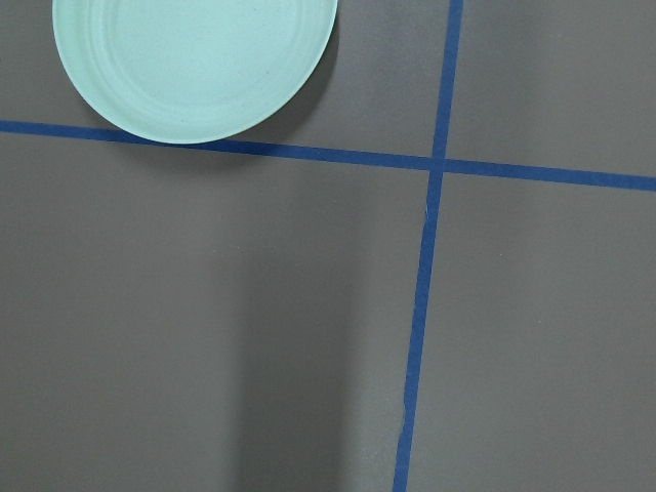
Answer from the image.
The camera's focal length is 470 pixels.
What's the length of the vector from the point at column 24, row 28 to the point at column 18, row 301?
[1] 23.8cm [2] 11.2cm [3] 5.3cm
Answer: 1
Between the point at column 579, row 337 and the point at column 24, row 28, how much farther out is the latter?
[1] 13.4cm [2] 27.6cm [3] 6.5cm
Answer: 3
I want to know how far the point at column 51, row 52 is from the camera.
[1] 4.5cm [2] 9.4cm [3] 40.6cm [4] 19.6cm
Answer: 3
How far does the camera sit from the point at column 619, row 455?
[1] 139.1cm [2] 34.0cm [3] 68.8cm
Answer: 2
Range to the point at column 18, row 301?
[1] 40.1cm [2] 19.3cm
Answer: 1
